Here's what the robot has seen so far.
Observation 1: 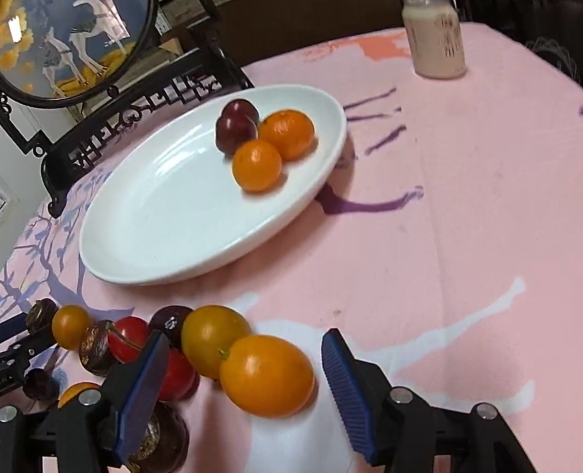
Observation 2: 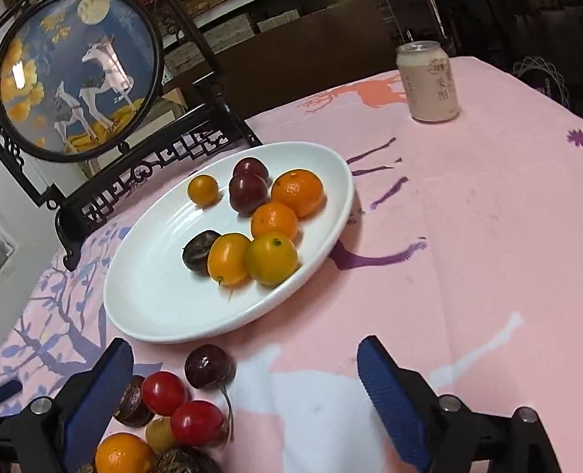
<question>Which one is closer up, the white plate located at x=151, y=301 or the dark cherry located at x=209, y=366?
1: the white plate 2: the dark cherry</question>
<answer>2</answer>
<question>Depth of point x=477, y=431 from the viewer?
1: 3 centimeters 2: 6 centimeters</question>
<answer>2</answer>
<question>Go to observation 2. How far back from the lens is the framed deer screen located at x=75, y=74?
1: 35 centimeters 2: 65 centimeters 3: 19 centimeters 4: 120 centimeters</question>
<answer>1</answer>
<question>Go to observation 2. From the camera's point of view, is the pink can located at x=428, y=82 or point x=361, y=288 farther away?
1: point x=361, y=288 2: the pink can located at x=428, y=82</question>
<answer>2</answer>
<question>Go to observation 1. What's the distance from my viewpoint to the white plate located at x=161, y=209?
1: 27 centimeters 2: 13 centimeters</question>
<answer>1</answer>
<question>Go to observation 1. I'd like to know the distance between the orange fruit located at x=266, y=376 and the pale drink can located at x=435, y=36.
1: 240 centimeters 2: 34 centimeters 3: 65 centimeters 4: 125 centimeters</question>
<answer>2</answer>
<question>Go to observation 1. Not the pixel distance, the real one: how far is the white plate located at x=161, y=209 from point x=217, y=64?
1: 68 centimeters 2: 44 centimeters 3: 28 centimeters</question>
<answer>3</answer>
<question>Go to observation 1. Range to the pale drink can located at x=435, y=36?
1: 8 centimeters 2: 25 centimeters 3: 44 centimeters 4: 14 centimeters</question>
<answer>2</answer>
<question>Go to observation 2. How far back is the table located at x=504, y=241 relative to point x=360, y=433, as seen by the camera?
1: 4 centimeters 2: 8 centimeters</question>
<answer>1</answer>
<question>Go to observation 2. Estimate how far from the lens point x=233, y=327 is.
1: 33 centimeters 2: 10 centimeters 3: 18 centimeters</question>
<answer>3</answer>
